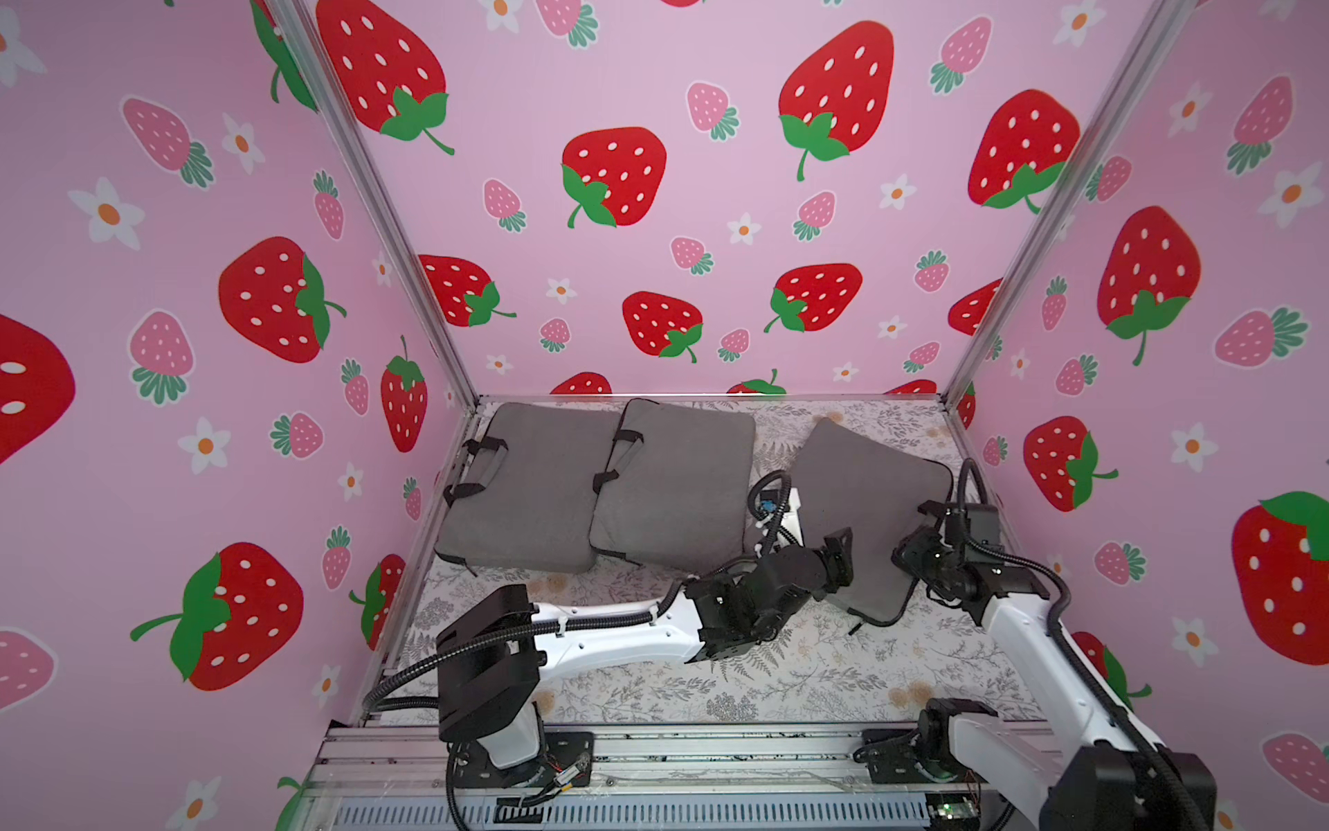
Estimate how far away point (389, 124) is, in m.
0.815
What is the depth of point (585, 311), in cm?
109.1
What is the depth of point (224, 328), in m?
0.612
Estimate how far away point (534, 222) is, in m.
0.942
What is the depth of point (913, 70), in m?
0.764
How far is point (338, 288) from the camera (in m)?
0.784
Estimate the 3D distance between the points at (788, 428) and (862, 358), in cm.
24.2
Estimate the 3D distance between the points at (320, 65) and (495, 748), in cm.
95.9
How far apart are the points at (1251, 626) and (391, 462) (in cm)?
130.0
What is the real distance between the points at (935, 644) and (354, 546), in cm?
99.2
